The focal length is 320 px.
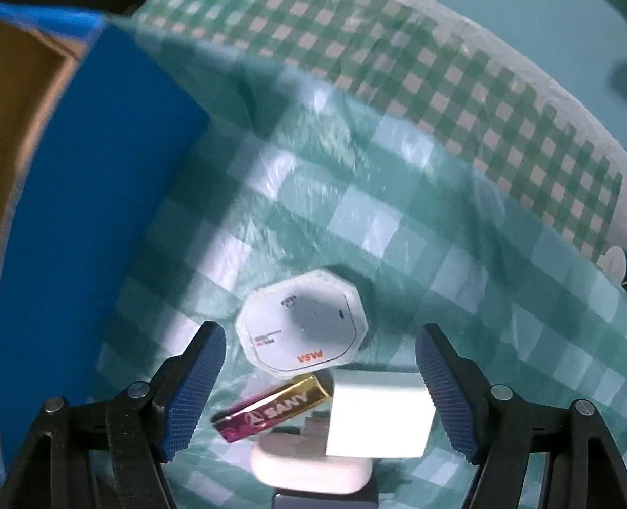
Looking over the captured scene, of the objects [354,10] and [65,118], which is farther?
[354,10]

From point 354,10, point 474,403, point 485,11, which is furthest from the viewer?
point 354,10

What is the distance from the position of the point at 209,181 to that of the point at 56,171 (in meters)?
0.10

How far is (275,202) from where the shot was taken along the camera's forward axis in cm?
17.3

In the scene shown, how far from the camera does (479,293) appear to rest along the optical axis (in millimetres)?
168

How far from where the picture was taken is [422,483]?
17.5cm

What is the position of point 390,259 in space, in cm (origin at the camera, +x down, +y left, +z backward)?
(0.3, -4.2, -17.1)

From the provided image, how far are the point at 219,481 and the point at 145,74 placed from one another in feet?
0.84

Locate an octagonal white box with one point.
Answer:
(303,328)

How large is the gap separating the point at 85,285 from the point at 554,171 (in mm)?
691

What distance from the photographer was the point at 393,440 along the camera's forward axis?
0.15 meters

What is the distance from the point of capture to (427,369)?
10.0 cm

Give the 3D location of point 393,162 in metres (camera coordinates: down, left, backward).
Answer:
(-0.051, -0.044, -0.167)

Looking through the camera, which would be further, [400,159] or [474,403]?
[400,159]

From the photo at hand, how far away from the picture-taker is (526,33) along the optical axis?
1.136 ft

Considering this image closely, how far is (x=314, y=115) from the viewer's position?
6.62 inches

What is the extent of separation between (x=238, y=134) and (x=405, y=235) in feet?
0.37

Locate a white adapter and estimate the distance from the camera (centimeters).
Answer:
(382, 420), 14.8 centimeters

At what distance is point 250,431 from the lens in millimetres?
170

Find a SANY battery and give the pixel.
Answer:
(272,410)
